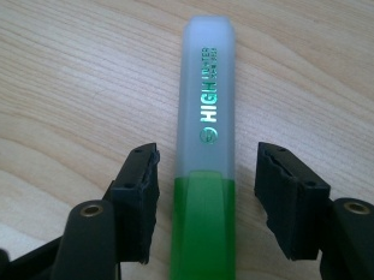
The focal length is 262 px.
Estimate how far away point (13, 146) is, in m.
0.120
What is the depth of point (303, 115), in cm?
12.4
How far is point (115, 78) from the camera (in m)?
0.131
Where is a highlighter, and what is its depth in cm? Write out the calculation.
Position in the image: (205, 149)
Opposite edges: (177, 152), (233, 152)
Size in the image = 233 - 177 = 56 px
Real size ~ 2.3 cm
Depth = focal length * real size / size in the image = 262 * 2.3 / 56 = 10.8 cm
